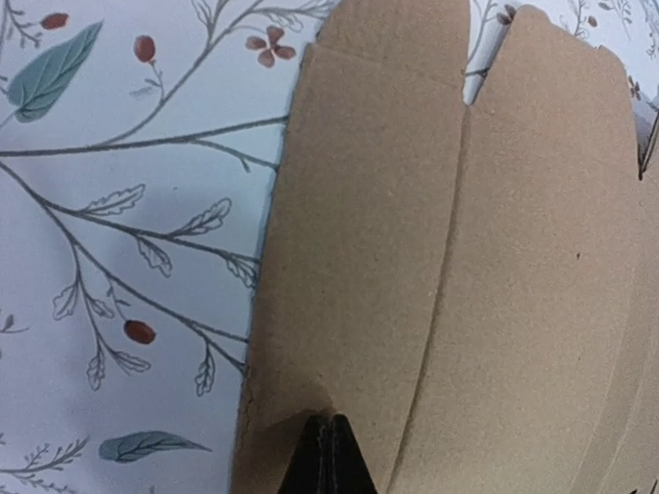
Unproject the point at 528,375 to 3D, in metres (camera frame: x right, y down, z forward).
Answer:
(0.066, 0.043, 0.109)

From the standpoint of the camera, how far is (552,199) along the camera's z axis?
4.26 inches

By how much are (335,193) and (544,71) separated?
8.7 cm

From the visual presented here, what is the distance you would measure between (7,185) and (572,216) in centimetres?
17.0

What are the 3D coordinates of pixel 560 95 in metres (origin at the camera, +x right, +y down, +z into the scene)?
(0.081, -0.052, 0.108)

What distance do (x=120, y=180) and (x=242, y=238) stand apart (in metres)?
0.03

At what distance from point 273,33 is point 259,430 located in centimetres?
10.5

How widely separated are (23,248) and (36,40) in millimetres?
57

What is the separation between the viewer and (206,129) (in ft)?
0.28

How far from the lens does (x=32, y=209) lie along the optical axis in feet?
0.25

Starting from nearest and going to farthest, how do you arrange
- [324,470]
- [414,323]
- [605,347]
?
[324,470] → [414,323] → [605,347]

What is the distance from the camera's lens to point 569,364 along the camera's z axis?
11.5 cm

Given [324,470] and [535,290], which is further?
[535,290]

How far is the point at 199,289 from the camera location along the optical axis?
8.8cm

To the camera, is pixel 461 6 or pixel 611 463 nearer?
pixel 461 6

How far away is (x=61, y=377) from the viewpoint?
0.259 feet

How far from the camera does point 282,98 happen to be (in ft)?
0.30

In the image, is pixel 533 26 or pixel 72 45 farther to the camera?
pixel 533 26

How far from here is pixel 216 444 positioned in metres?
0.09

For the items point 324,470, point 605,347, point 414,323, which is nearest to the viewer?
point 324,470

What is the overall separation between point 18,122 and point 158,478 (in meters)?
0.10

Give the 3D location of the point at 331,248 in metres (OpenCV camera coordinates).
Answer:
(0.000, 0.000, 0.093)

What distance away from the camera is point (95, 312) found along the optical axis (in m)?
0.08
